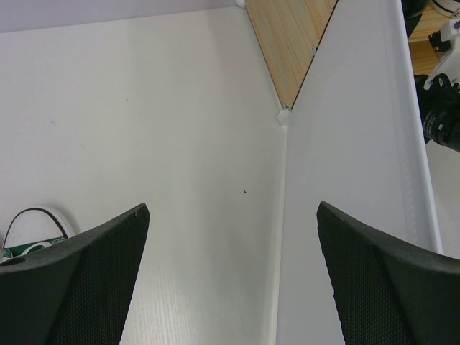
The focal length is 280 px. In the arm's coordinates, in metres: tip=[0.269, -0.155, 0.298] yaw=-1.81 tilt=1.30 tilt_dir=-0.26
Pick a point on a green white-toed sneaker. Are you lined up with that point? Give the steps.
Green white-toed sneaker: at (37, 228)
Going straight down, the gripper lands at: (218, 267)
Error right in the image ≈ -0.244 m
Error up in the image ≈ 0.044 m
Image right, in the arm's axes = (cos(yaw), sin(yaw)) = (cos(-1.81), sin(-1.81)) = (-0.237, -0.972)
Image up, in the arm's axes = (-sin(yaw), cos(yaw)) = (0.972, -0.237)
Move = error right × image right + error up × image up = -0.244 × (-0.237, -0.972) + 0.044 × (0.972, -0.237) = (0.101, 0.227) m
Goal = tip + move = (0.269, -0.155) + (0.101, 0.227) = (0.370, 0.072) m
Distance to move = √(0.101² + 0.227²) = 0.248 m
Lined up (within 0.02 m)? 0.248 ≥ 0.02, so no
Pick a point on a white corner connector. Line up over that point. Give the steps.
White corner connector: at (284, 115)
Going straight down, the gripper lands at: (218, 267)
Error right in the image ≈ 0.111 m
Error up in the image ≈ 0.254 m
Image right, in the arm's axes = (cos(yaw), sin(yaw)) = (cos(-1.81), sin(-1.81)) = (-0.237, -0.972)
Image up, in the arm's axes = (-sin(yaw), cos(yaw)) = (0.972, -0.237)
Move = error right × image right + error up × image up = 0.111 × (-0.237, -0.972) + 0.254 × (0.972, -0.237) = (0.221, -0.168) m
Goal = tip + move = (0.269, -0.155) + (0.221, -0.168) = (0.490, -0.323) m
Distance to move = √(0.221² + (-0.168)²) = 0.278 m
Lined up before moving (within 0.02 m)? 0.278 ≥ 0.02, so no
